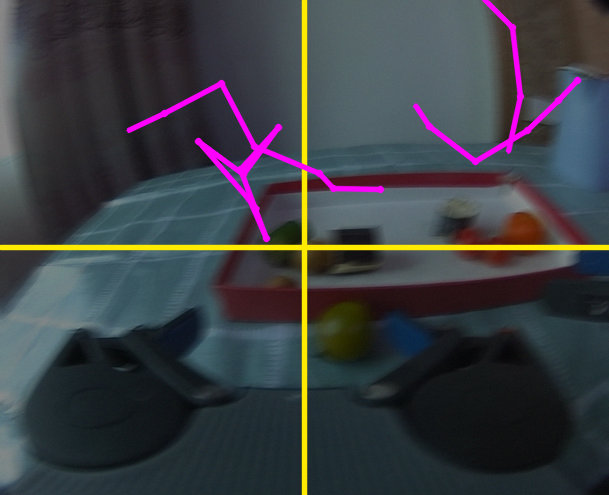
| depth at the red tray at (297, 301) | 175 mm |
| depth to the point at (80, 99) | 567 mm |
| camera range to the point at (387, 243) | 252 mm |
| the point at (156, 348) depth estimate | 82 mm |
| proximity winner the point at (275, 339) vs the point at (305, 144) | the point at (275, 339) |
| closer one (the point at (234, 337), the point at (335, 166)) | the point at (234, 337) |
